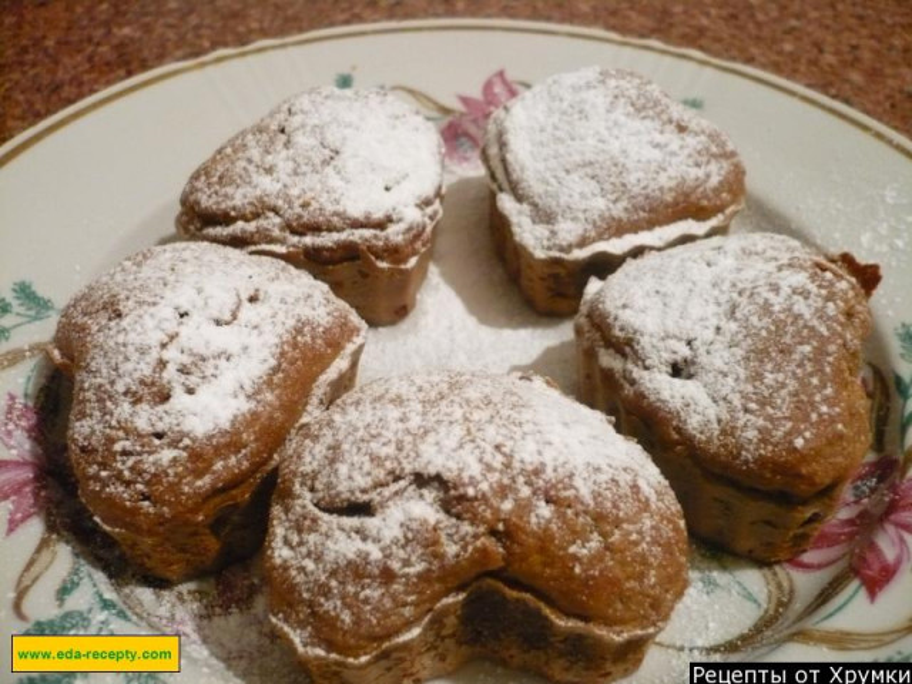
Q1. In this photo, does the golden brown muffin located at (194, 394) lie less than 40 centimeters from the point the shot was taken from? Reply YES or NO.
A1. YES

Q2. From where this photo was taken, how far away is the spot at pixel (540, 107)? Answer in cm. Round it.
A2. 32

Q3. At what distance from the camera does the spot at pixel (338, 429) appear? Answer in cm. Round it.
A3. 25

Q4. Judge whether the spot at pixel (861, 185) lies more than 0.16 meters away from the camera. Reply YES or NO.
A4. YES

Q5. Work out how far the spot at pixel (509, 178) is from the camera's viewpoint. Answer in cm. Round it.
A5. 31

